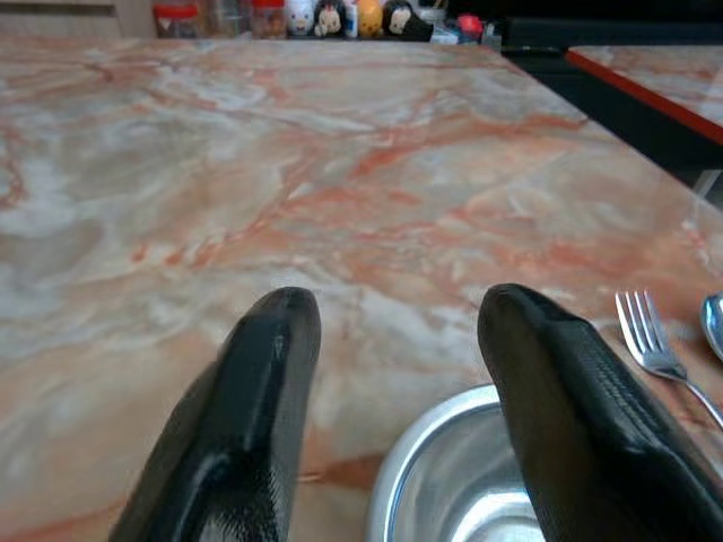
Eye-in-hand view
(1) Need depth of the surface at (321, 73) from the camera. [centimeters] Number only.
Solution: 60.7
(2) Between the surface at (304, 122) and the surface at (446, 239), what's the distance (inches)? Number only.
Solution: 9.2
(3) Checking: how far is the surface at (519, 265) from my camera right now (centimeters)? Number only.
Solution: 30.2
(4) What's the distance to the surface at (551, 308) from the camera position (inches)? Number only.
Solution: 3.4
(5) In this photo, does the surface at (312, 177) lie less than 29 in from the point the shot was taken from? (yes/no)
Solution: Yes.
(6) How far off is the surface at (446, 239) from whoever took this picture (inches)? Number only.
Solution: 12.6
